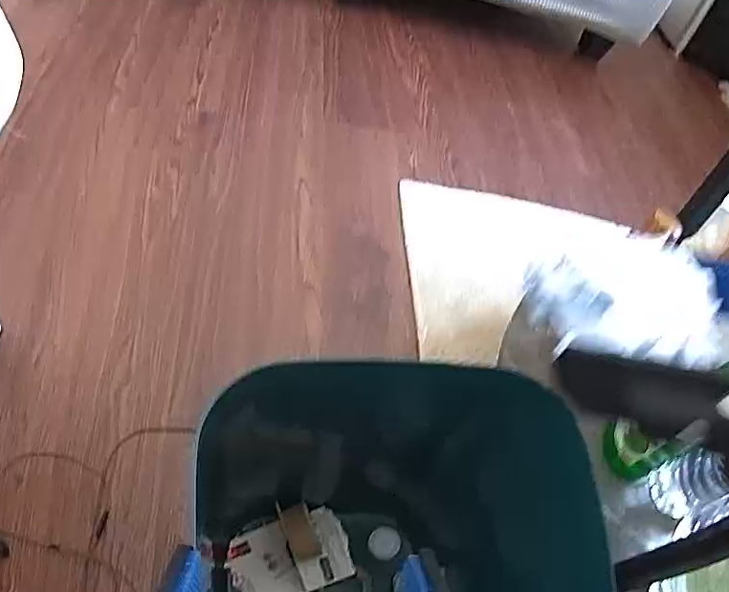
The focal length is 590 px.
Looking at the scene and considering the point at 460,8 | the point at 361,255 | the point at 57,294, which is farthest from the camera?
the point at 460,8

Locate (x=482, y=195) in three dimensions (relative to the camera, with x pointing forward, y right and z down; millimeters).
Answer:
(849, 173, -151)

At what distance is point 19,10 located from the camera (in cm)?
95.3

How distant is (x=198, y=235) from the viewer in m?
0.70

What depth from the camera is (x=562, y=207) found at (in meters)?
0.89

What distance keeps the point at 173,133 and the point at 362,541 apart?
61.0 centimetres

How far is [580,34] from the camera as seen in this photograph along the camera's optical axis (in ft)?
4.28

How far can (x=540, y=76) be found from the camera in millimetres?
1123

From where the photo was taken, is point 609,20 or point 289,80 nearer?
point 289,80

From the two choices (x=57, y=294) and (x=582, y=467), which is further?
(x=57, y=294)

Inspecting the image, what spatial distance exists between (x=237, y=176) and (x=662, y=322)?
702 millimetres

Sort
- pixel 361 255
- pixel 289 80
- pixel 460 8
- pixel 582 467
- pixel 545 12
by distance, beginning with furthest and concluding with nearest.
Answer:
pixel 460 8, pixel 545 12, pixel 289 80, pixel 361 255, pixel 582 467

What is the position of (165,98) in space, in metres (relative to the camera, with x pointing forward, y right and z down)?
(0.841, -0.294, -0.318)

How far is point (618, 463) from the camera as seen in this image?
0.48 meters

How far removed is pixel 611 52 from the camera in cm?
132.1

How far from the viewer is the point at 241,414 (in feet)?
1.05

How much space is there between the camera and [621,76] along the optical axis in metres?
1.25

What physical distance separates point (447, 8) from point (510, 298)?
800mm

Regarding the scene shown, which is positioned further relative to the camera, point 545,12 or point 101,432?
point 545,12

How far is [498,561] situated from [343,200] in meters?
0.52

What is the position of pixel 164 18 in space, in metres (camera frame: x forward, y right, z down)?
(0.981, -0.354, -0.541)

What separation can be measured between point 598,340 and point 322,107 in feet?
2.72

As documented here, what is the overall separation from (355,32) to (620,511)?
0.93 metres
